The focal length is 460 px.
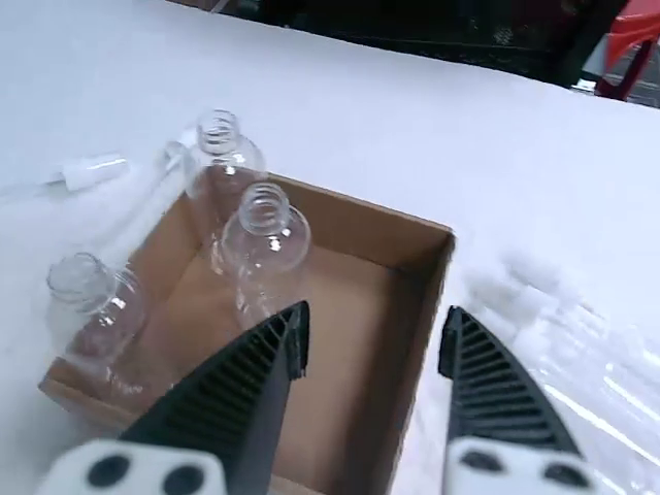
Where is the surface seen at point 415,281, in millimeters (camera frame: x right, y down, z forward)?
(50, 22, 306)

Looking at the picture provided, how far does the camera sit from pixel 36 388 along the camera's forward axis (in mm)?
257

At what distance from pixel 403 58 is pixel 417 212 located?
19.0cm

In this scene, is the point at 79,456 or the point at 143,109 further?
the point at 143,109

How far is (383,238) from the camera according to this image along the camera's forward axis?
283mm

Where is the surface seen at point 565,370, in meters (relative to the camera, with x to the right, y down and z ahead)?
(0.131, 0.071, 0.271)

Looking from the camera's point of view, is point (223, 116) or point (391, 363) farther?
point (223, 116)

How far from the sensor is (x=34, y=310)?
0.927 feet

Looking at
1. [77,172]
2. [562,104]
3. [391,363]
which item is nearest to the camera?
[391,363]

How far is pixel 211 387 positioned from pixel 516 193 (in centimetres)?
31.6

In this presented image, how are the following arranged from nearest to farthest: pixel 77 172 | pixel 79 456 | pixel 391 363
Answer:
1. pixel 79 456
2. pixel 391 363
3. pixel 77 172

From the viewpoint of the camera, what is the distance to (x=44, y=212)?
1.061ft

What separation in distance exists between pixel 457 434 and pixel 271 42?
0.445 metres

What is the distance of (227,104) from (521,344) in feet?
0.977

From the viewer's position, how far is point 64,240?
311mm

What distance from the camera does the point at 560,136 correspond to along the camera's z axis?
40.0 centimetres

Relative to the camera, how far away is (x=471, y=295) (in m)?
0.305

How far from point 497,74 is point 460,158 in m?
0.123

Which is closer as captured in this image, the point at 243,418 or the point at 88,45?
the point at 243,418

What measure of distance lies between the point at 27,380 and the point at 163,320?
78mm

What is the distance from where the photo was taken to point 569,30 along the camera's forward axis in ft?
1.731

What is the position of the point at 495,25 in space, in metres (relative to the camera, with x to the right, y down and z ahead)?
(0.180, -0.257, 0.538)

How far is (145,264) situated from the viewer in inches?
10.13
